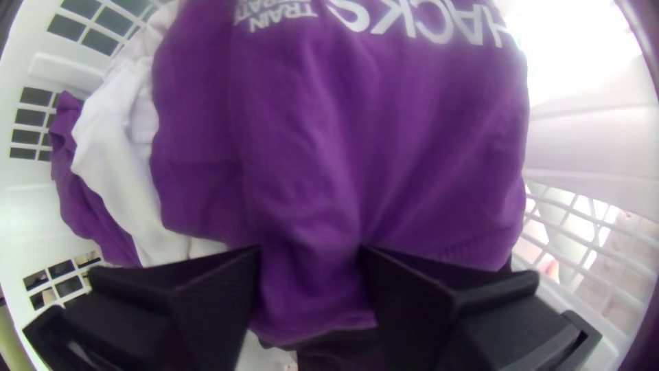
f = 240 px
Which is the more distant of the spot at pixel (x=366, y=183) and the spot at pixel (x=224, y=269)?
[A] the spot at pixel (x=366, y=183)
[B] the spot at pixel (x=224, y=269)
[A] the spot at pixel (x=366, y=183)
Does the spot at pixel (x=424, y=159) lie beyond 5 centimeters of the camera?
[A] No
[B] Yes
[B] Yes
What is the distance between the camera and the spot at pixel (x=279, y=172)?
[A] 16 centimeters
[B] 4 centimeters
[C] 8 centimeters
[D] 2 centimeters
[C] 8 centimeters
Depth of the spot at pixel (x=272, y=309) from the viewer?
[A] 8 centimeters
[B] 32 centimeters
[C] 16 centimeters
[A] 8 centimeters
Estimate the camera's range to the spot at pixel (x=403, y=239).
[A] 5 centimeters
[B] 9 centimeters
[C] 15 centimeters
[B] 9 centimeters
